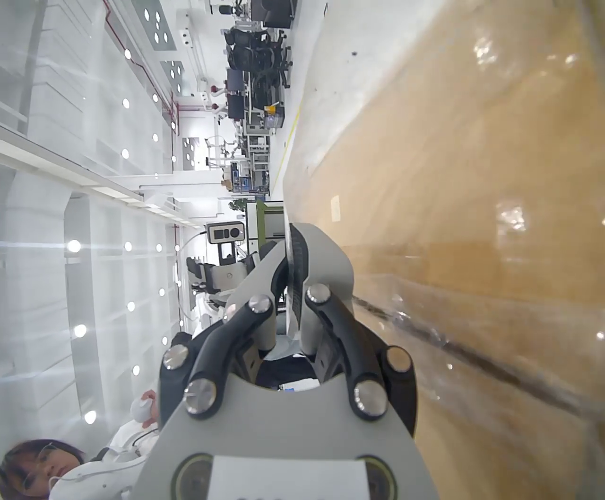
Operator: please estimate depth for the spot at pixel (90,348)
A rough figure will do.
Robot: around 397 centimeters
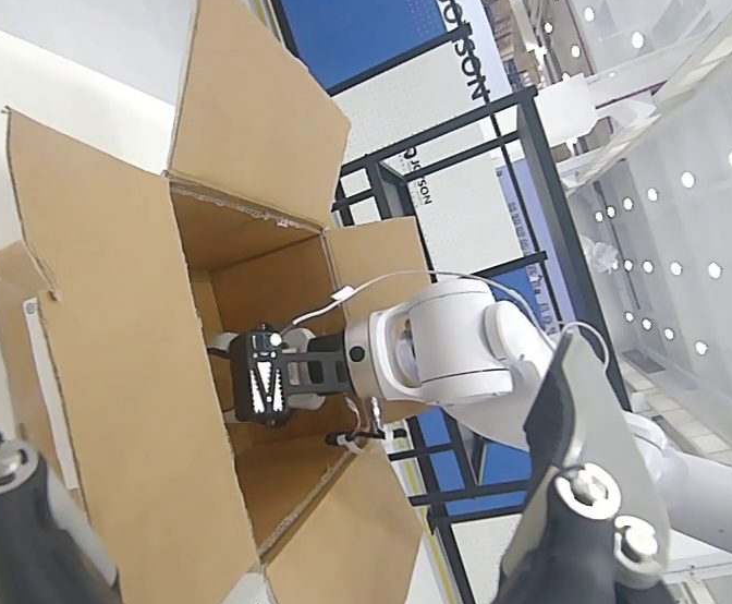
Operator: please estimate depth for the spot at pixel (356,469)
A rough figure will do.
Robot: around 47 centimeters
